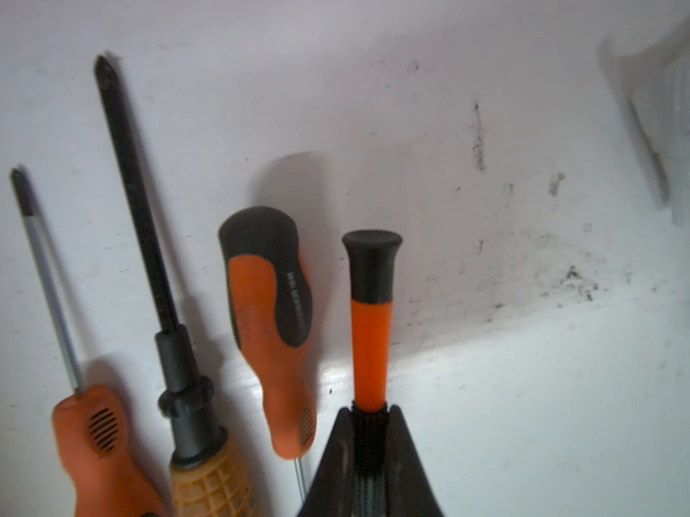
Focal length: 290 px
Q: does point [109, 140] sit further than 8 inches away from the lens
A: nope
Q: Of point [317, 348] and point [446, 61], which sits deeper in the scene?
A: point [317, 348]
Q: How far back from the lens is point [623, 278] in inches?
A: ~4.2 inches
